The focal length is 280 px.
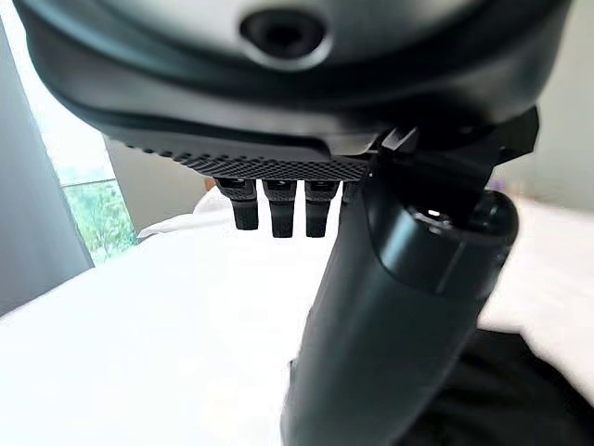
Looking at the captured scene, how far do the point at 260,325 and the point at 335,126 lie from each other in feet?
1.237

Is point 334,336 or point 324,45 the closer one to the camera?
point 324,45

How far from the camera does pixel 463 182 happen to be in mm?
70

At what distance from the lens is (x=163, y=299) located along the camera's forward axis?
0.541 metres

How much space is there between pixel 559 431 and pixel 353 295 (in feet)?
0.755

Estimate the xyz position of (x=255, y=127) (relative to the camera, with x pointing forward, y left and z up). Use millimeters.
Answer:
(64, 13, 24)

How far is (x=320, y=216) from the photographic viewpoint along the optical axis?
0.168 meters

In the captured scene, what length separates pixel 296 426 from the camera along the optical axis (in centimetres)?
10.3

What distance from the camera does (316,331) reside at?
9.0cm

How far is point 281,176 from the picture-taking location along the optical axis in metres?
0.098

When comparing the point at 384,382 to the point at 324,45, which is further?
the point at 384,382

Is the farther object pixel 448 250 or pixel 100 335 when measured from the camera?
pixel 100 335

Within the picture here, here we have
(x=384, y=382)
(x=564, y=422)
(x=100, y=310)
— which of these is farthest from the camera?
(x=100, y=310)

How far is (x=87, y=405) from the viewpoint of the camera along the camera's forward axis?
321 millimetres

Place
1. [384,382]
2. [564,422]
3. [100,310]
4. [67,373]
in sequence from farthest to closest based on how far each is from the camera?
[100,310] → [67,373] → [564,422] → [384,382]

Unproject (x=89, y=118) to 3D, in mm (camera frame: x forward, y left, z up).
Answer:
(60, 47, 25)

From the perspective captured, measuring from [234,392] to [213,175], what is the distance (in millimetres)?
272

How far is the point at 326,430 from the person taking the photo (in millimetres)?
93

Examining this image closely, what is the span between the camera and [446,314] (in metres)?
0.071

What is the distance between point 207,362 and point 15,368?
346 mm

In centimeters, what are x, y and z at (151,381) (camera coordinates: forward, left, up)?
(33.7, 19.0, -17.7)

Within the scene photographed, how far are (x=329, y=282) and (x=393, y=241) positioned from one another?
0.080ft
